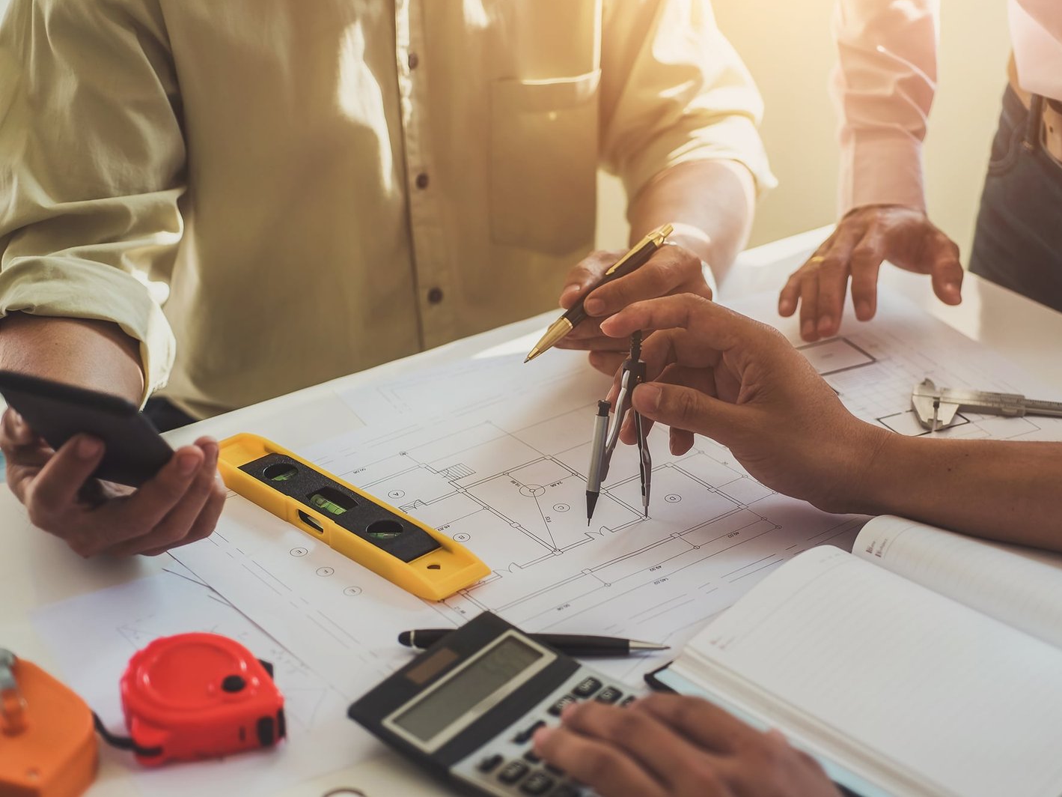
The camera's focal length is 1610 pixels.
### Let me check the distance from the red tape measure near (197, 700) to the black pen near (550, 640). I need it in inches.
7.2 in.

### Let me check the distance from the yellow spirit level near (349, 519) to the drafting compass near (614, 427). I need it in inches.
6.7 in.

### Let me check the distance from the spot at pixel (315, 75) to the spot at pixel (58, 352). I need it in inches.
12.5 in.

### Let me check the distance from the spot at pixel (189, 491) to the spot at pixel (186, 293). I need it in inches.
16.4 in.

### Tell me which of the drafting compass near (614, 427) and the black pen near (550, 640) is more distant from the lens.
The drafting compass.

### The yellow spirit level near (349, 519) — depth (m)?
0.940 m.

